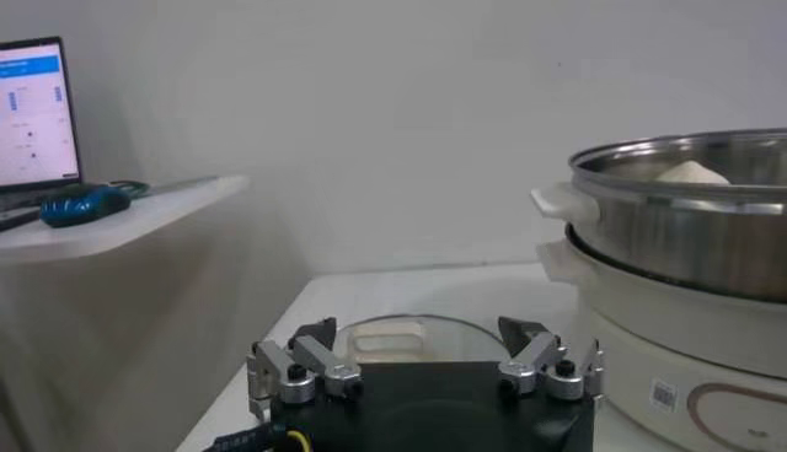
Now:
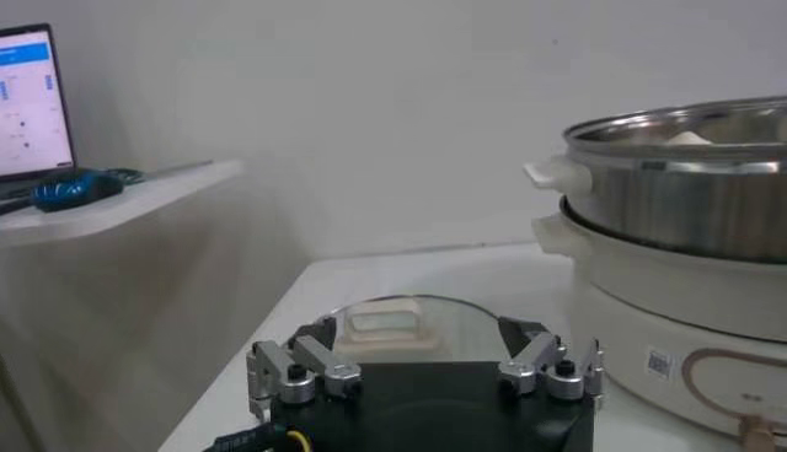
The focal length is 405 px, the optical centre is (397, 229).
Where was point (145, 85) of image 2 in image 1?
[153, 98]
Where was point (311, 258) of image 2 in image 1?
[314, 273]
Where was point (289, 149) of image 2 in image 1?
[294, 164]
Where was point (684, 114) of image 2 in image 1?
[687, 143]
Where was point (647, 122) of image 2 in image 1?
[651, 149]
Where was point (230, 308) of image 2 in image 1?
[230, 321]
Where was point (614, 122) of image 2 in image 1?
[619, 148]
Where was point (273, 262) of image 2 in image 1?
[275, 275]
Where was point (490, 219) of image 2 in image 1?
[492, 237]
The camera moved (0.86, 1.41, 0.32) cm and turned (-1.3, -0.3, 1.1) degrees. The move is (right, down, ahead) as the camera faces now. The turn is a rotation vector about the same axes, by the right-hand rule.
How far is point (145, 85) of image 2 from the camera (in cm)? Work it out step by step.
Match in image 1: (153, 98)
Lens distortion: small
Corrected for the turn = (153, 98) rotated by (1.3, 0.3, -1.1) degrees = (152, 93)
Shift in y = 93 − 85 = 8 px, too small to triangulate
Depth ≈ 70.7 cm
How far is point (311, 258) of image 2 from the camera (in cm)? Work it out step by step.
Match in image 1: (314, 273)
Lens distortion: small
Corrected for the turn = (314, 273) rotated by (1.3, 0.3, -1.1) degrees = (317, 265)
Shift in y = 265 − 258 = 7 px, too small to triangulate
Depth ≈ 77.7 cm
